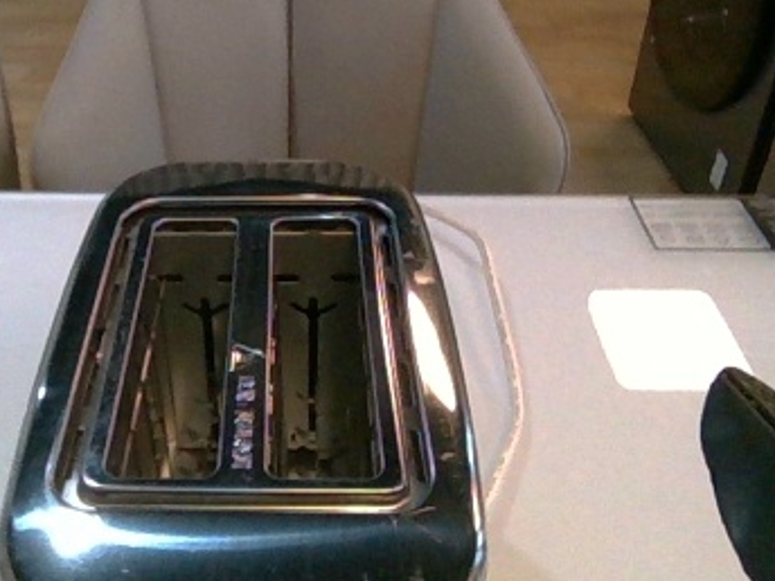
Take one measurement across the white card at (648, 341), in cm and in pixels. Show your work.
Real span ≈ 9.5 cm
Opposite edges: (600, 341), (735, 341)
Span in pixels = 735 - 600 = 135 px
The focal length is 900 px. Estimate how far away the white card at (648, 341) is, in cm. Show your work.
Distance = focal length × real span / span in pixels = 900 × 9.5 / 135 = 63.3 cm
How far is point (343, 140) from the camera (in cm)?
93.0
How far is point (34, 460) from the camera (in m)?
0.30
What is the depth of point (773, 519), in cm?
8.7
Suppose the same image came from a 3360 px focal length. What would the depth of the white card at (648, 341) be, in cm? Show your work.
Distance = focal length × real span / span in pixels = 3360 × 9.5 / 135 = 236.4 cm
